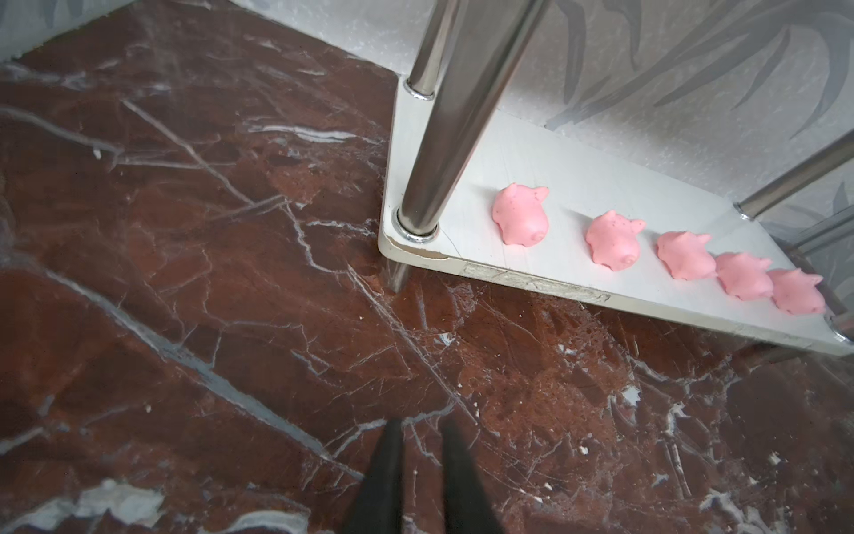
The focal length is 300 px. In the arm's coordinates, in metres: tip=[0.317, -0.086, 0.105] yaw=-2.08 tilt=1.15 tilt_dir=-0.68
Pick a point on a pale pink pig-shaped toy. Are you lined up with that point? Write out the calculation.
Pale pink pig-shaped toy: pixel (520, 217)
Spot straight below the gripper: (361, 471)
Error right in the image ~ 0.071 m
Error up in the image ~ 0.123 m
Image right, in the arm's axes = (cos(yaw), sin(yaw)) = (cos(-2.08), sin(-2.08)) = (-0.487, -0.873)
Image up, in the arm's axes = (-sin(yaw), cos(yaw)) = (0.873, -0.487)
Move = error right * image right + error up * image up = 0.071 * (-0.487, -0.873) + 0.123 * (0.873, -0.487) = (0.073, -0.122) m
Target = tip + move = (0.317, -0.086) + (0.073, -0.122) = (0.390, -0.208) m
Length of the move = sqrt(0.073**2 + (-0.122)**2) = 0.142 m
Lined up (within 0.02 m)? 0.142 >= 0.02, so no
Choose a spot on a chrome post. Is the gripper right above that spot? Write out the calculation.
Chrome post: pixel (499, 23)
Spot straight below the gripper: (361, 471)
Error right in the image ~ 0.001 m
Error up in the image ~ 0.106 m
Image right, in the arm's axes = (cos(yaw), sin(yaw)) = (cos(-2.08), sin(-2.08)) = (-0.487, -0.873)
Image up, in the arm's axes = (-sin(yaw), cos(yaw)) = (0.873, -0.487)
Move = error right * image right + error up * image up = 0.001 * (-0.487, -0.873) + 0.106 * (0.873, -0.487) = (0.092, -0.052) m
Target = tip + move = (0.317, -0.086) + (0.092, -0.052) = (0.409, -0.138) m
Length of the move = sqrt(0.092**2 + (-0.052)**2) = 0.106 m
Lined up (within 0.02 m)? 0.106 >= 0.02, so no
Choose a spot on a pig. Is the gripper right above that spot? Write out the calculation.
Pig: pixel (689, 262)
Spot straight below the gripper: (361, 471)
Error right in the image ~ 0.236 m
Error up in the image ~ 0.132 m
Image right, in the arm's axes = (cos(yaw), sin(yaw)) = (cos(-2.08), sin(-2.08)) = (-0.487, -0.873)
Image up, in the arm's axes = (-sin(yaw), cos(yaw)) = (0.873, -0.487)
Move = error right * image right + error up * image up = 0.236 * (-0.487, -0.873) + 0.132 * (0.873, -0.487) = (0.000, -0.270) m
Target = tip + move = (0.317, -0.086) + (0.000, -0.270) = (0.317, -0.356) m
Length of the move = sqrt(0.000**2 + (-0.270)**2) = 0.270 m
Lined up (within 0.02 m)? 0.270 >= 0.02, so no
